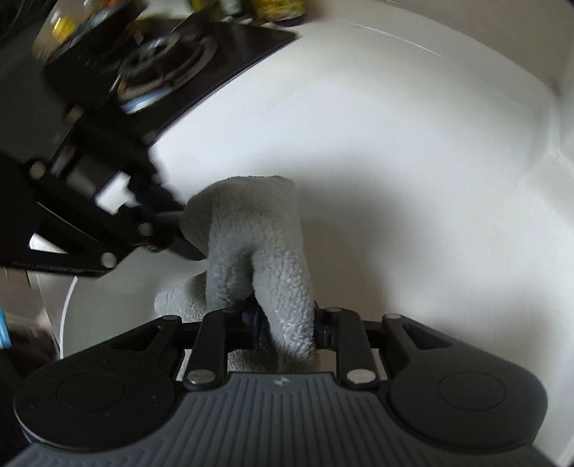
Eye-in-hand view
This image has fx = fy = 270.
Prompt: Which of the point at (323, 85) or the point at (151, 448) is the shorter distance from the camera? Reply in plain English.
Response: The point at (151, 448) is closest.

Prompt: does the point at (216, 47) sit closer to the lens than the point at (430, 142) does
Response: No

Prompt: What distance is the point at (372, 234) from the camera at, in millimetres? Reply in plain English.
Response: About 224 millimetres.

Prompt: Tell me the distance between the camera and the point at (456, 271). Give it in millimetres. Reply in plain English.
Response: It's roughly 199 millimetres from the lens.

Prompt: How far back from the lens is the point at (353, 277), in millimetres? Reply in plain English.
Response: Its depth is about 214 millimetres.

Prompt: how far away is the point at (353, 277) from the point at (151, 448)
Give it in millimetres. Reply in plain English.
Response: approx 197 millimetres

